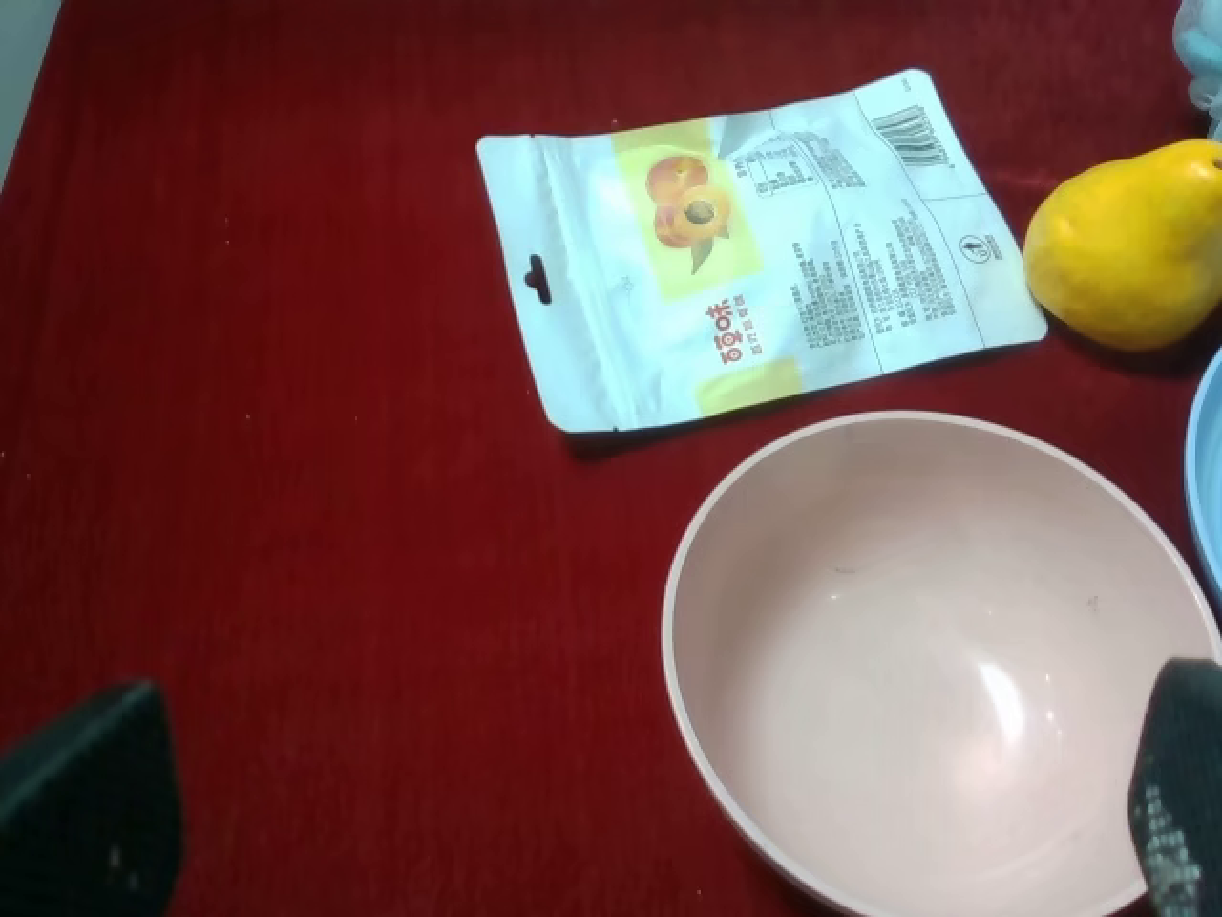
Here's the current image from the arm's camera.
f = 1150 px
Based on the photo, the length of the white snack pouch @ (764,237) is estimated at 0.20 m.
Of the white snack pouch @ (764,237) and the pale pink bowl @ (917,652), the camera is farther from the white snack pouch.
